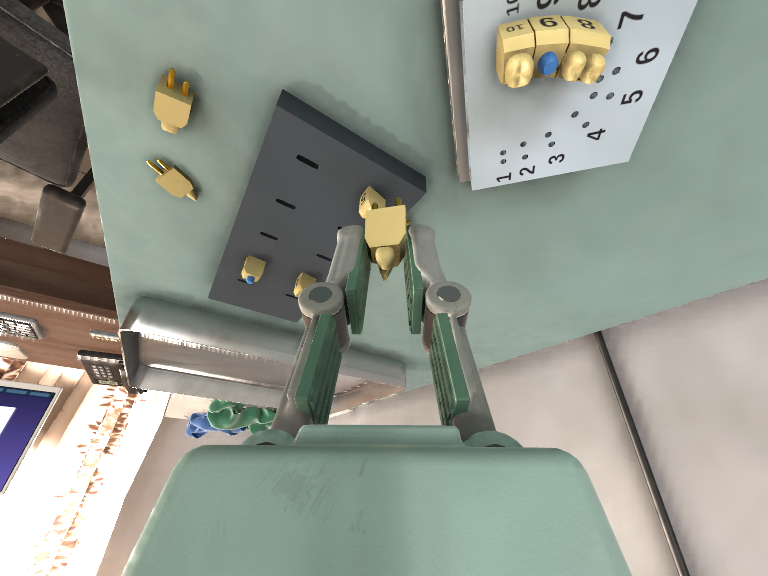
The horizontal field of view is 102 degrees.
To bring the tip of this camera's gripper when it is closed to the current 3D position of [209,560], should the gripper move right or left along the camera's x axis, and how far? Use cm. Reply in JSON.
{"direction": "left", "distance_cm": 2.5}

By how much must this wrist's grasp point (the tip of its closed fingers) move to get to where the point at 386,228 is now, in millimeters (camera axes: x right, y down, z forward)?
(0, -15, -8)

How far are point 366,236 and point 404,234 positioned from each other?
0.052 feet

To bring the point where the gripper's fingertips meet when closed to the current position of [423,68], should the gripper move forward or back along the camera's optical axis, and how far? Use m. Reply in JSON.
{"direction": "forward", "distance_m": 0.038}

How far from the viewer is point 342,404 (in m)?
0.771

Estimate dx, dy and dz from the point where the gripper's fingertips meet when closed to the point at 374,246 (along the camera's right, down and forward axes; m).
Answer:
(-0.005, -0.007, -0.011)

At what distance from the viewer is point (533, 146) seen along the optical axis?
0.180m

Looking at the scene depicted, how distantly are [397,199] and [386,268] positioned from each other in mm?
38

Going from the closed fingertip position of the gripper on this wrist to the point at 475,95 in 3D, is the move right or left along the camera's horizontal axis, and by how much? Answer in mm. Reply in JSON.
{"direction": "right", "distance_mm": 45}

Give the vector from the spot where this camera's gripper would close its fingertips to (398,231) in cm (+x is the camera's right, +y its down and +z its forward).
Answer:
(0.5, -1.3, -1.0)

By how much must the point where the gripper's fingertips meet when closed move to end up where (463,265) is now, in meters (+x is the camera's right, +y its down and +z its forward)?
(0.083, -0.014, 0.193)

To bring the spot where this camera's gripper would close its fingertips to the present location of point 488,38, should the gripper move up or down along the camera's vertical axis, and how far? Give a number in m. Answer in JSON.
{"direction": "up", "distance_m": 0.100}

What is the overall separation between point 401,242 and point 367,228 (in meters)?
0.016

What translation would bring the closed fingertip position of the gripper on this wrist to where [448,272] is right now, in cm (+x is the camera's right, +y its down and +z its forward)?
(6.9, -0.8, 20.4)

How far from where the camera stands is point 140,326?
0.384 meters

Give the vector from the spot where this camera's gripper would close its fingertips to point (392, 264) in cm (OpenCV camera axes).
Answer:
(0.3, -0.1, -0.3)

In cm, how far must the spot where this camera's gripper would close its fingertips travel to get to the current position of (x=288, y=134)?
11.7

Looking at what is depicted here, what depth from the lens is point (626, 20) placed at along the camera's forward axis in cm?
13.0

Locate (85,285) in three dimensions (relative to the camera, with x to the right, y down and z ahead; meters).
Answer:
(-1.235, -0.010, 1.291)

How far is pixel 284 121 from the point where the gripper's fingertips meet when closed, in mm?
117
